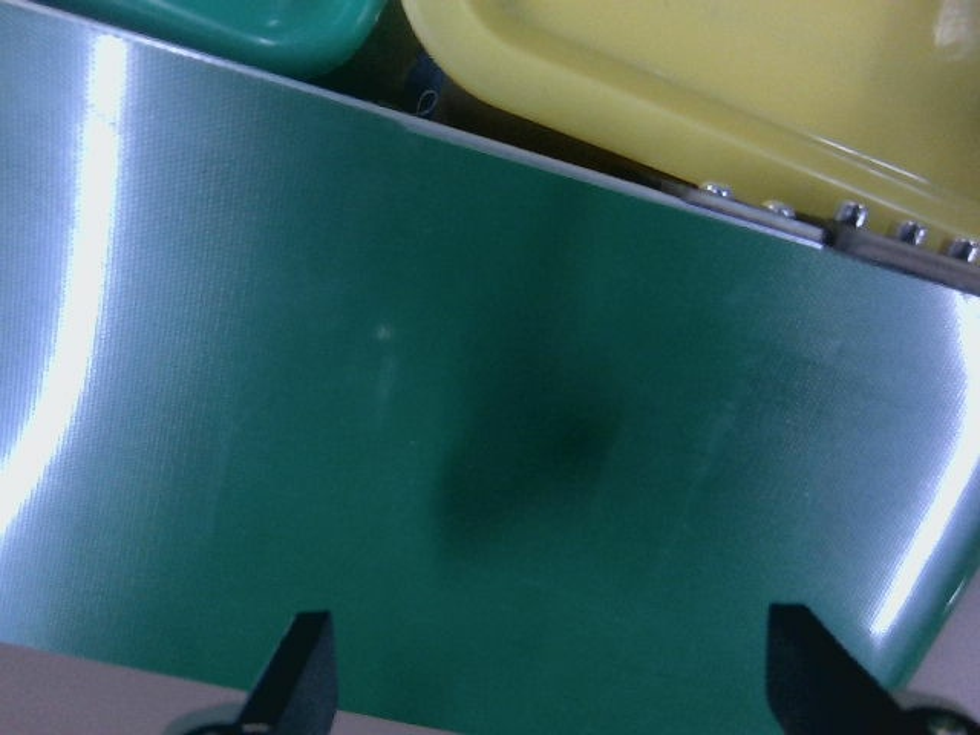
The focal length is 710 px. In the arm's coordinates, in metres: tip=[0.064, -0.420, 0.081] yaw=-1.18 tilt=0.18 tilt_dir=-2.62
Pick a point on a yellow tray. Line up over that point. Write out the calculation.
Yellow tray: pixel (812, 106)
Going straight down, the gripper lands at: (537, 570)
Error right in the image ≈ 0.086 m
Error up in the image ≈ 0.114 m
Image right, in the arm's axes = (cos(yaw), sin(yaw)) = (cos(-1.18), sin(-1.18)) = (0.381, -0.925)
Image up, in the arm's axes = (-sin(yaw), cos(yaw)) = (0.925, 0.381)
Move = error right * image right + error up * image up = 0.086 * (0.381, -0.925) + 0.114 * (0.925, 0.381) = (0.138, -0.036) m
Target = tip + move = (0.064, -0.420) + (0.138, -0.036) = (0.202, -0.456) m
Length of the move = sqrt(0.138^2 + (-0.036)^2) = 0.143 m
Lined up to begin with (within 0.02 m)? 0.143 >= 0.02, so no
